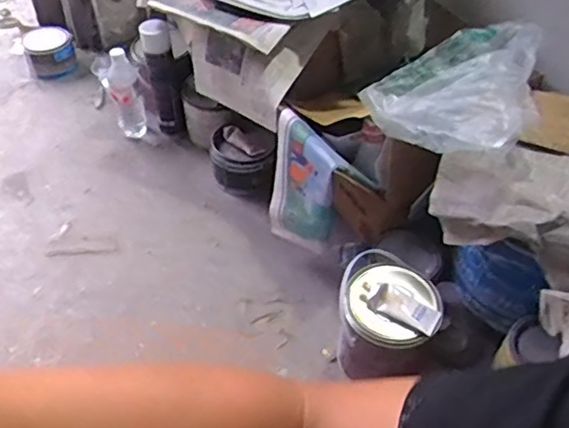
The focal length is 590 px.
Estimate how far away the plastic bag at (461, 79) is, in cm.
95.0
